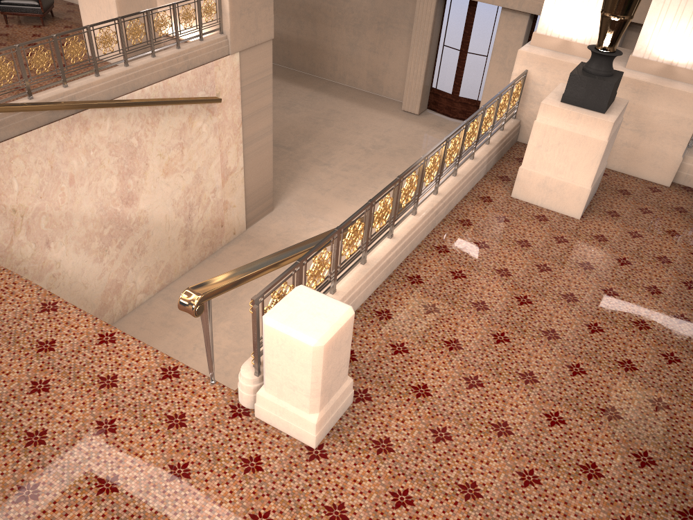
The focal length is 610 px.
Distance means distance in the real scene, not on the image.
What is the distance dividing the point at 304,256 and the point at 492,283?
1.93 m

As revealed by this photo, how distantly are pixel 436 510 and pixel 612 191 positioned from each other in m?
4.48

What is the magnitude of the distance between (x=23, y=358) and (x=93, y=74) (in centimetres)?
436

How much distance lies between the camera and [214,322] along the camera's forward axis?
28.8 feet

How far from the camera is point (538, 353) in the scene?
435cm

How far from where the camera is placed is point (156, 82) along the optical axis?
7.88 metres

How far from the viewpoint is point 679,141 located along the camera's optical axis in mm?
6434

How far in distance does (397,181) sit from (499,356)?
1.49 metres

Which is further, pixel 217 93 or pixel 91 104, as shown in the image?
pixel 217 93

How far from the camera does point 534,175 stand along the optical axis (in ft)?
19.7

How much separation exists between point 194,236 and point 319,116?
6.43m

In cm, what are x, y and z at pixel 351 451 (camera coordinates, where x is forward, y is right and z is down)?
(352, 3, 113)

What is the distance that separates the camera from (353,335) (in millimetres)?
4361

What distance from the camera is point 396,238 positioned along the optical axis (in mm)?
4969

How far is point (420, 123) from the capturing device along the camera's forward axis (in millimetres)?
15094

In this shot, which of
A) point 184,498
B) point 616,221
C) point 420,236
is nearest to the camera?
point 184,498

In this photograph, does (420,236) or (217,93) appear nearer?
(420,236)

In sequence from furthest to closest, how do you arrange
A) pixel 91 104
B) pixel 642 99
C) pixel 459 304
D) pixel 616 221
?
pixel 91 104
pixel 642 99
pixel 616 221
pixel 459 304

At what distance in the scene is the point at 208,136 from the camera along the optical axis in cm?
906

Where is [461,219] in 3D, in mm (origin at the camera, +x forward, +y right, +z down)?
(5784, 1073, -374)

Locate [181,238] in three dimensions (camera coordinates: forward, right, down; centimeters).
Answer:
(928, -248, -32)

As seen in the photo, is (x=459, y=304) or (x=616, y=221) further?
(x=616, y=221)

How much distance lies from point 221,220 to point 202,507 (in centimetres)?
726
